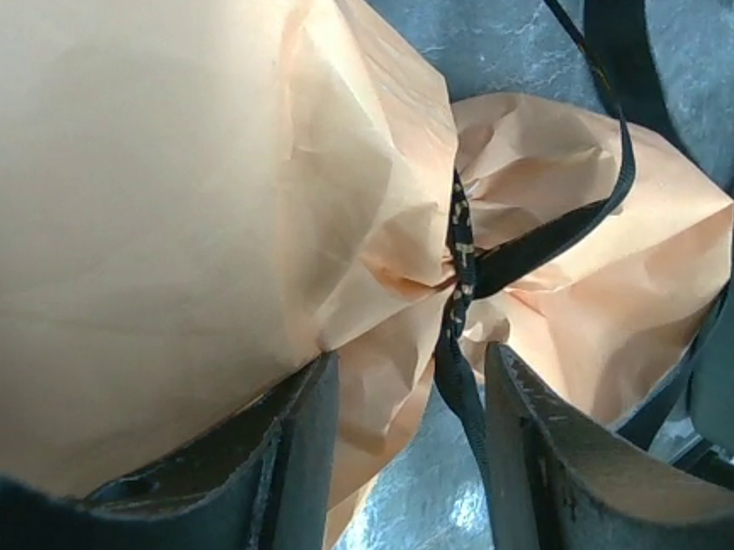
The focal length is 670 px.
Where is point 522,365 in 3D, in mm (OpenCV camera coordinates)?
(31, 18, 131)

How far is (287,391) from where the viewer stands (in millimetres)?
118

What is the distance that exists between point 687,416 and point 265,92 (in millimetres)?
489

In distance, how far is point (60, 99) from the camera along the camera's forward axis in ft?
0.347

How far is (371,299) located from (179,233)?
0.140 ft

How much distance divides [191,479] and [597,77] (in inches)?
9.36

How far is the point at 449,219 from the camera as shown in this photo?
0.150 m

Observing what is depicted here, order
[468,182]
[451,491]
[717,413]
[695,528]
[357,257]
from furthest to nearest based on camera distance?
[717,413] > [451,491] > [468,182] > [357,257] > [695,528]

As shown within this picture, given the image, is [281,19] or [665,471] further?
[281,19]

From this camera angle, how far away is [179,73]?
11.2 cm

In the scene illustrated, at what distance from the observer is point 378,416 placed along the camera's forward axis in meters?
0.149

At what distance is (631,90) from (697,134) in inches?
4.06

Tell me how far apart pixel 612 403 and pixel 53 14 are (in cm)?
18.9

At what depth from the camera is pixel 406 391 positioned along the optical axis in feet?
0.487

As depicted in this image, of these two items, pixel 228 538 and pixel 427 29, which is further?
pixel 427 29

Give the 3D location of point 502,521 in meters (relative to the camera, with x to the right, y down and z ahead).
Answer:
(0.024, 0.044, 0.115)

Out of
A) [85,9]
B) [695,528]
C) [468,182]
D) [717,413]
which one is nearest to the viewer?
[695,528]

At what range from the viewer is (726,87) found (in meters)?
0.368

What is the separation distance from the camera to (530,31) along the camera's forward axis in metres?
0.226

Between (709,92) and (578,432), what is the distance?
32.8 cm

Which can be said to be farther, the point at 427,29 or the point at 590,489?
the point at 427,29

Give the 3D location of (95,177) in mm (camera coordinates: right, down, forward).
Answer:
(-44, -16, 111)

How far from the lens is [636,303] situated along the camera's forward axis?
200 mm
